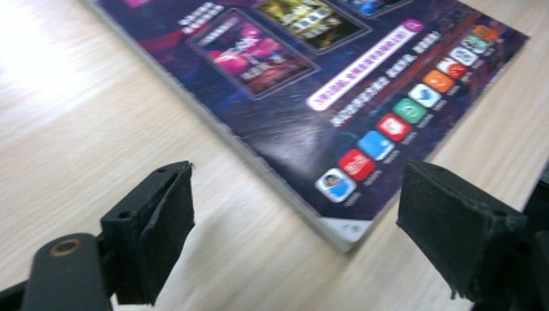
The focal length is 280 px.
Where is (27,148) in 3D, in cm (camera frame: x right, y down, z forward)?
(-11.4, -0.3, 12.9)

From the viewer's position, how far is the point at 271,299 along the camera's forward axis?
105mm

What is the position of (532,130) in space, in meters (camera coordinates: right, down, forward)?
(0.137, -0.014, 0.148)

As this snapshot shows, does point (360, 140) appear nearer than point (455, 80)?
Yes

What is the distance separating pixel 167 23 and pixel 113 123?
66 millimetres

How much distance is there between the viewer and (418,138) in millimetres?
129

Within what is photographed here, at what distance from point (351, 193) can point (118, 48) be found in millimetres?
151

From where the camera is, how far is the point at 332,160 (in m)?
0.12

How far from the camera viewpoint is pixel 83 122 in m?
0.14

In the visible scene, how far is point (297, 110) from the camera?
0.13 meters

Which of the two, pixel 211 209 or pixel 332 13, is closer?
pixel 211 209

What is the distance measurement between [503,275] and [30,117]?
0.626 ft

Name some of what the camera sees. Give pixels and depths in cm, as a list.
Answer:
- magazine [311, 84]: 14.3 cm

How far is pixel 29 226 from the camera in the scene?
0.371 feet

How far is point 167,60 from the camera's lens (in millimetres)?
145

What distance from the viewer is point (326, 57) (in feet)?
0.50

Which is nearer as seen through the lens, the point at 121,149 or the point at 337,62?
the point at 121,149
